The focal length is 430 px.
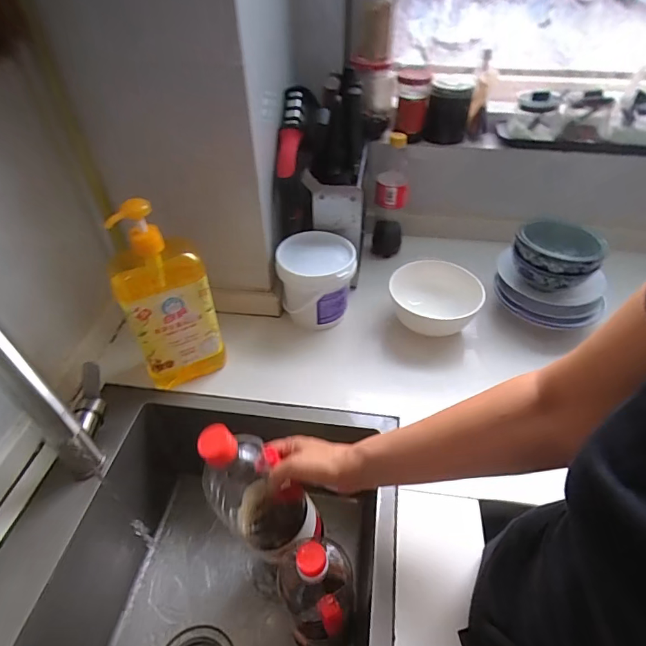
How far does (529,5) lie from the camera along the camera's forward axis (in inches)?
28.56

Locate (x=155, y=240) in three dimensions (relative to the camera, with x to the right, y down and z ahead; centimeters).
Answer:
(-20.5, -10.1, 51.9)

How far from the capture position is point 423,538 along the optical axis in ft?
1.631

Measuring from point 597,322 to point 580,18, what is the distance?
521 millimetres

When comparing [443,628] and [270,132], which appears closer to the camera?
[443,628]

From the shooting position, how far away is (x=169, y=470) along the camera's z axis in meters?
0.737

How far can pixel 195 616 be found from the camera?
1.993 feet

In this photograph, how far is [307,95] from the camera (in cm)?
69.1

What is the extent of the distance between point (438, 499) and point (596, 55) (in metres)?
0.846

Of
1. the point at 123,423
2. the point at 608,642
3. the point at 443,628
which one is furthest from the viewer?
the point at 123,423

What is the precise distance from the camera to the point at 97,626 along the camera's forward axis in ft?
1.971

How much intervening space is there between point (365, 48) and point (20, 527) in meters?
0.933

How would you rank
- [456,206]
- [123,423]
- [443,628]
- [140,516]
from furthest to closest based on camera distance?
1. [456,206]
2. [140,516]
3. [123,423]
4. [443,628]

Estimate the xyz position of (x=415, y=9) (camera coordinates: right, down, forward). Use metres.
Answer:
(0.159, -0.539, 0.734)

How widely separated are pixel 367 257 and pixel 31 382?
26.54 inches

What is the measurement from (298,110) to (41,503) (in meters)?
0.665

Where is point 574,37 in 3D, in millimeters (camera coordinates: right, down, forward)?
(448, -508, 758)

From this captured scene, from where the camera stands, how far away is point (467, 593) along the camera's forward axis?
45.4 centimetres

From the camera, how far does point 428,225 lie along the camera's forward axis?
91.0 centimetres

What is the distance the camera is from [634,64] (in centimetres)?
81.3

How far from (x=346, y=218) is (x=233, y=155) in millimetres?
203

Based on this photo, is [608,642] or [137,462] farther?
[137,462]
